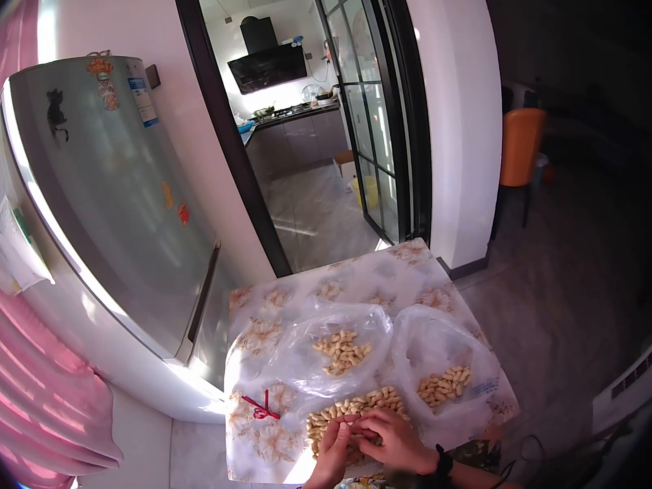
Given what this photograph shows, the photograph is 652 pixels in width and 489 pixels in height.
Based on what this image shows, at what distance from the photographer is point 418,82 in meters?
0.756

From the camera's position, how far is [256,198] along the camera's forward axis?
0.915m

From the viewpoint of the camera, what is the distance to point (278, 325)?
637 millimetres

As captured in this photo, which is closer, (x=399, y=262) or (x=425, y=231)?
(x=399, y=262)

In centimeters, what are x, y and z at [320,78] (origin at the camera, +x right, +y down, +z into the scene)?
(-4.9, -209.1, 264.8)

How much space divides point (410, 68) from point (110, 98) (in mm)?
955

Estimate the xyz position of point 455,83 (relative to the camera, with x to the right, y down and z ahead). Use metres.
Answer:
(0.488, -0.588, 0.686)

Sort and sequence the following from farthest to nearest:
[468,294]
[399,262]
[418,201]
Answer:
[468,294] → [418,201] → [399,262]

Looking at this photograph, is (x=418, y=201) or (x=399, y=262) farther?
(x=418, y=201)

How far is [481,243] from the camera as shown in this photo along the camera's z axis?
1.135 m

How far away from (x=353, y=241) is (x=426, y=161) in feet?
3.136

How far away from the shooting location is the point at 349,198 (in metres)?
2.243

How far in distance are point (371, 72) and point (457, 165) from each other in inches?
32.09

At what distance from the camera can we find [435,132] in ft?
2.848

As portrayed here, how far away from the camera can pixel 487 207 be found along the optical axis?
1016 millimetres

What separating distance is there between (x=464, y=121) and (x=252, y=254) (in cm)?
101.1

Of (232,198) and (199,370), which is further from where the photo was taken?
(232,198)

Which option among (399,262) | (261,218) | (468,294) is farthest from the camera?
(468,294)

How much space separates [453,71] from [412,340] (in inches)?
35.43

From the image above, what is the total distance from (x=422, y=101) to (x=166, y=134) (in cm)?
94.5

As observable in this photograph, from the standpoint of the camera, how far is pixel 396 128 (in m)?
0.937

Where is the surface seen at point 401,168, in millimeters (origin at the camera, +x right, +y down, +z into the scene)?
(338, -337, 1037)

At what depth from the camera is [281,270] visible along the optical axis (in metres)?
1.123
